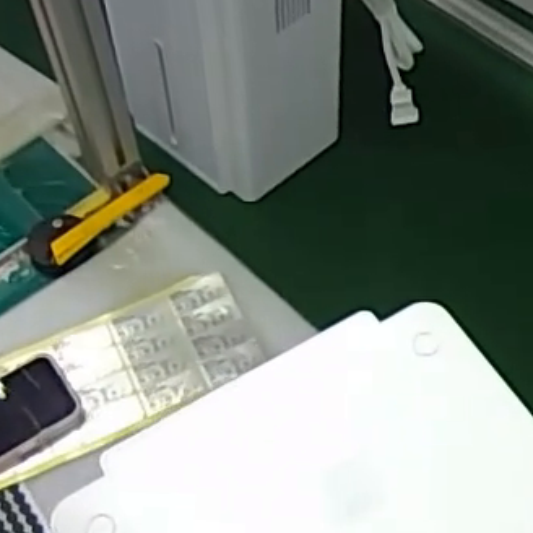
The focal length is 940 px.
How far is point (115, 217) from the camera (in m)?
0.885
